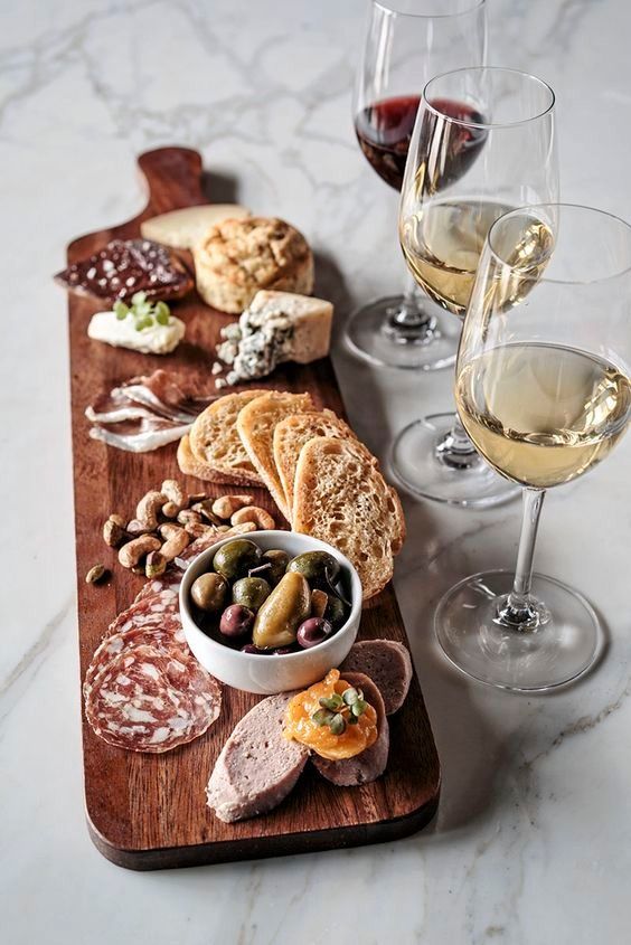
Operator: How much is the width of the baguette slice at 349,508? A rough figure will do. Tell me briefly.
Robot: About 54mm, judging by the image.
Operator: How much is the width of the cured meat slice at 151,701? A rough figure will do. Tell me briefly.
Robot: About 64mm, judging by the image.
Operator: How much is the width of the bowl of olives at 270,610? A rough figure will do. Tell me briefly.
Robot: About 82mm, judging by the image.
Operator: How much is the width of the wine glass with white wine at 455,238? A rough figure will do. Tell me briefly.
Robot: About 81mm, judging by the image.
Operator: How much is the width of the white ceramic bowl at 272,663? A rough figure will do. Tell me briefly.
Robot: About 80mm, judging by the image.
